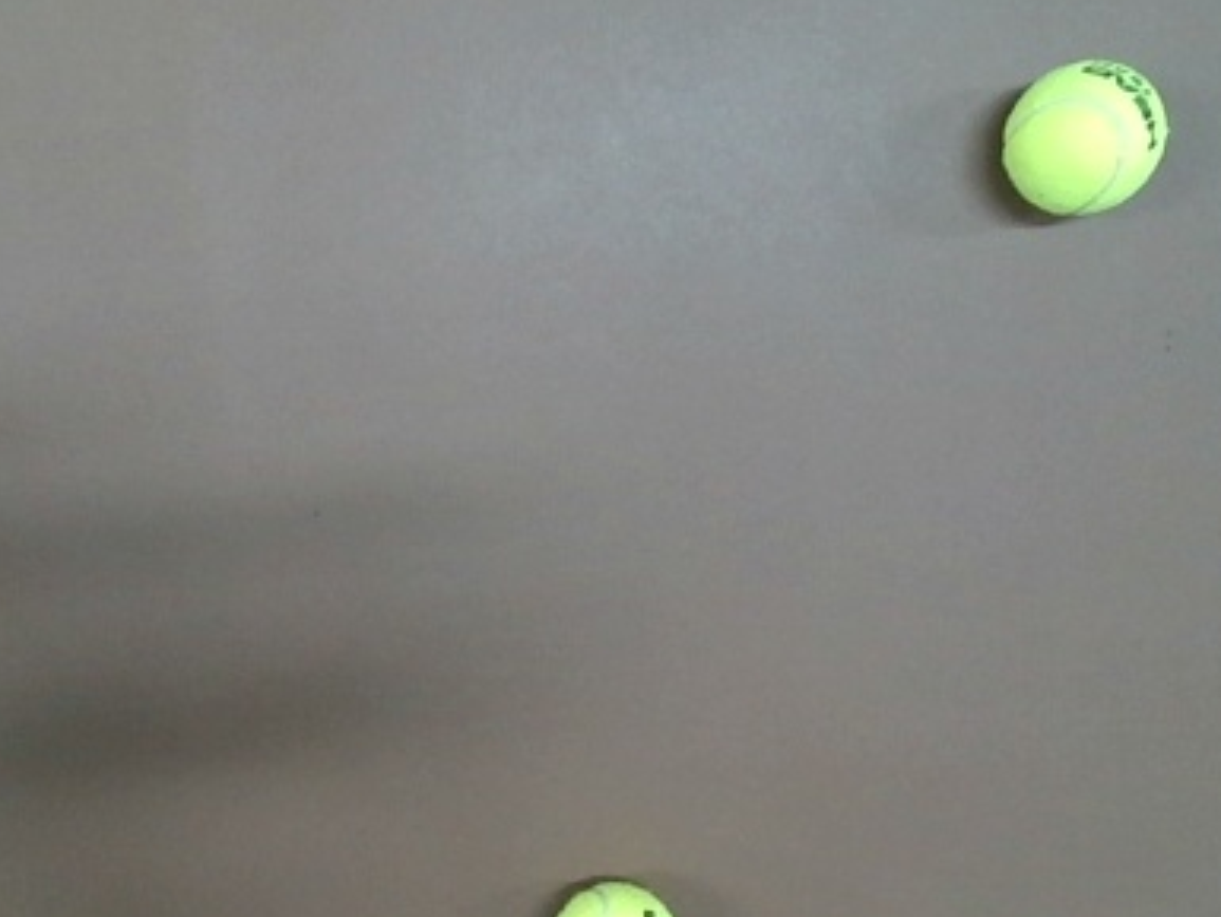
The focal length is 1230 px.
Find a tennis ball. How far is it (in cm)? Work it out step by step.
Pixel: (1086, 131)
Edges: (1084, 61), (1084, 214)
Span in the image = 214 - 61 = 153 px
Actual span: about 6.5 cm
Distance from the camera = focal length * actual span / span in the image = 1230 * 6.5 / 153 = 52.3 cm
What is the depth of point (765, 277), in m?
0.603
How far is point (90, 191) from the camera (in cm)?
60.1
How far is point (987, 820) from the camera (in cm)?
65.9
